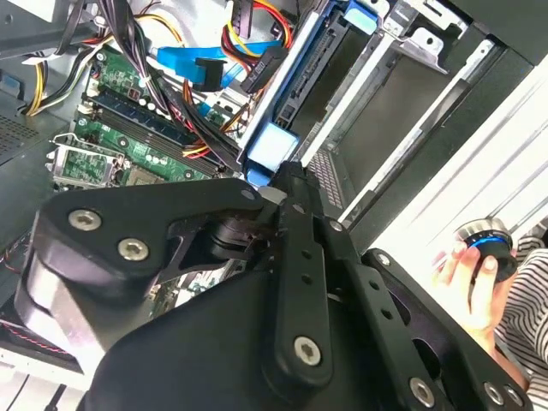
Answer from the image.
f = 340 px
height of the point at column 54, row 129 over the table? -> It's 2.3 centimetres up.
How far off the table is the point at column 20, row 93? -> Its height is 0.0 centimetres.
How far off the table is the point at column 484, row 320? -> It's 6.7 centimetres up.
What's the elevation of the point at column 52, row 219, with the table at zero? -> It's 29.5 centimetres up.
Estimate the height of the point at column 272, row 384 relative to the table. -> It's 31.5 centimetres up.
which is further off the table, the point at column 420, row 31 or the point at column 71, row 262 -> It's the point at column 71, row 262.
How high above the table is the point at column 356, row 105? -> It's 0.0 centimetres up.
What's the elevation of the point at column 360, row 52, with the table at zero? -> It's 15.2 centimetres up.
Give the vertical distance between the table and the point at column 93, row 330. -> Its height is 30.8 centimetres.
